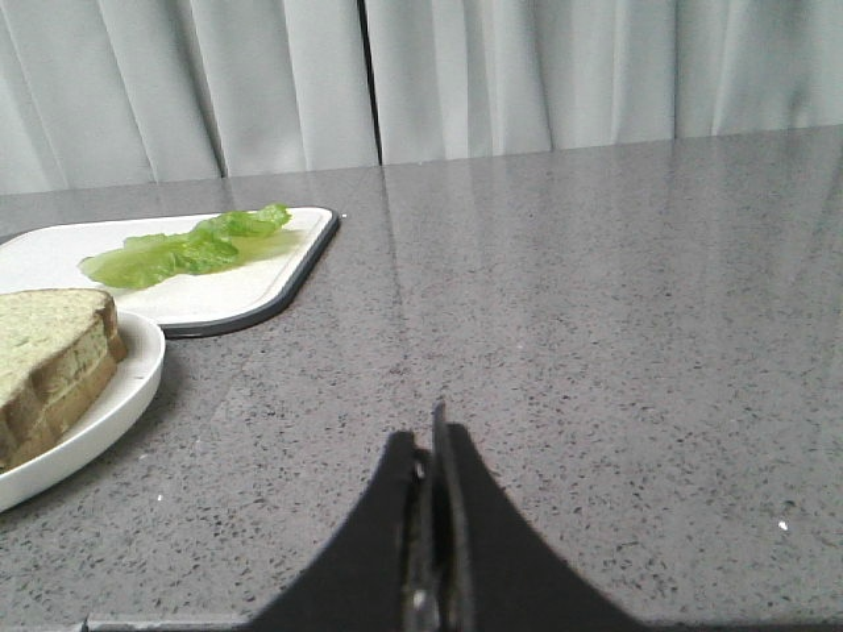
Compute the offset of the bread from the fingertips (where they meet when closed) in the camera frame, x right, y down, z forward, in inches.
Answer:
(-6.6, -0.4, 7.3)
